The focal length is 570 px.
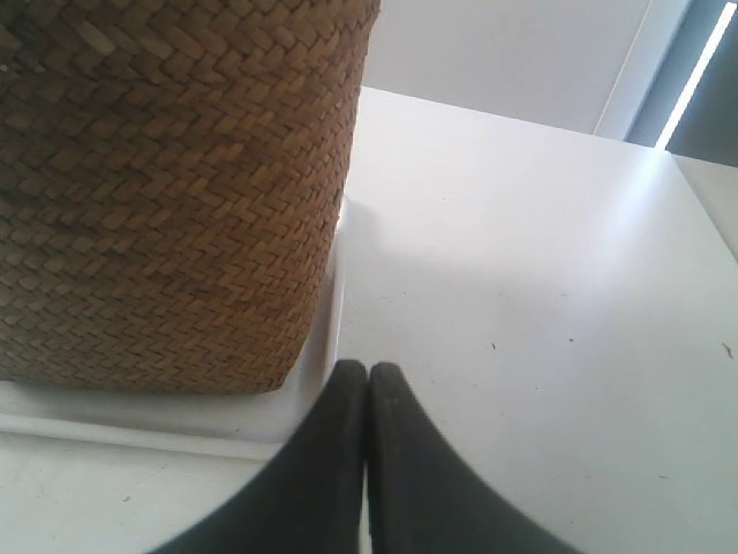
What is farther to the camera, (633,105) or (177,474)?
(633,105)

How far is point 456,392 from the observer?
0.337 metres

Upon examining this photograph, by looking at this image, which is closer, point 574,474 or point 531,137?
point 574,474

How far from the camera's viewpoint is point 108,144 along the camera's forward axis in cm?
17.9

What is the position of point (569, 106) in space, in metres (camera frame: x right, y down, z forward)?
(0.370, -0.270, 1.050)

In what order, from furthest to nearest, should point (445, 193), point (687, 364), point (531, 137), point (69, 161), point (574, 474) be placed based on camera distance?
point (531, 137) → point (445, 193) → point (687, 364) → point (574, 474) → point (69, 161)

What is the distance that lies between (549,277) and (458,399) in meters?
0.158

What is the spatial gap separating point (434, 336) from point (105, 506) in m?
0.207

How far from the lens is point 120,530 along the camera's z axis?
0.248 meters

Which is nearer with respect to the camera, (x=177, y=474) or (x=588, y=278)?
(x=177, y=474)

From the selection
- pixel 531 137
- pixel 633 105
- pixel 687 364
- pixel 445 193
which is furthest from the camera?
pixel 633 105

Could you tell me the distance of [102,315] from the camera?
22.8cm

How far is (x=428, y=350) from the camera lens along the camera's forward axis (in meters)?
0.363

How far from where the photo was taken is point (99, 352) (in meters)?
0.244

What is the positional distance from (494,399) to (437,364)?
1.55 inches

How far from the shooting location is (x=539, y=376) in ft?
1.178

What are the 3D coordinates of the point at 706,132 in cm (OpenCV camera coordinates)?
(56.8, -20.4, 96.3)

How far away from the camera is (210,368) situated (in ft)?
0.891

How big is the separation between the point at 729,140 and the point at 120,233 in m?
1.004

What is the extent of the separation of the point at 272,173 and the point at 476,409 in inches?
7.63

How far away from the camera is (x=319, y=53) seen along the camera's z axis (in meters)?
0.198

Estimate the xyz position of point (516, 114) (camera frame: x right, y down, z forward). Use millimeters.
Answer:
(275, -257, 1057)

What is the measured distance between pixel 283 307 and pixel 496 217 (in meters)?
0.291
